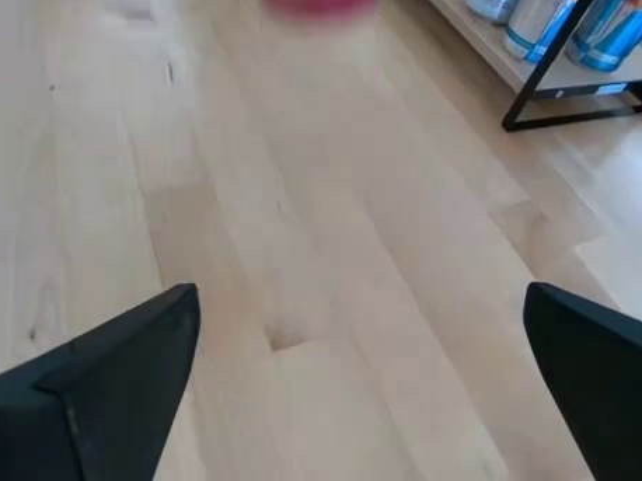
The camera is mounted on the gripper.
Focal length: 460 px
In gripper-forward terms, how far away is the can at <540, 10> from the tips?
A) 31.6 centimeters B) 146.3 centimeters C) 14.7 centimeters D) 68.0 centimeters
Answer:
A
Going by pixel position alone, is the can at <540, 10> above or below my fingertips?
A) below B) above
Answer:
B
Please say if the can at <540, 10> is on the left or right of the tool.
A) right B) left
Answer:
A
